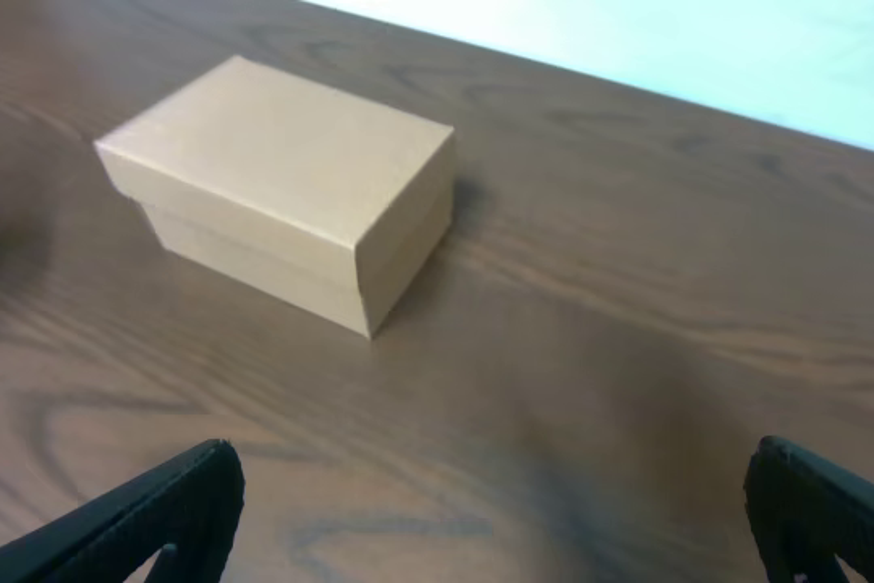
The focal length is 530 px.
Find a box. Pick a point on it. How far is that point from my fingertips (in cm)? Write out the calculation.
Where the fingertips would meet: at (485, 482), depth ≈ 9.5 cm
Box: at (285, 177), depth ≈ 32.9 cm
Forward = object depth − fingertip depth = 32.9 − 9.5 = 23.4 cm
Right of the fingertips ≈ -12.6 cm
Down from the fingertips ≈ -10.5 cm
Total distance = √(forward² + right² + down²) = √(23.4² + (-12.6)² + (-10.5)²) = 28.6 cm
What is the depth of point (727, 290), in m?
0.436
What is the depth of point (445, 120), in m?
0.554
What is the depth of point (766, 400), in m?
0.374
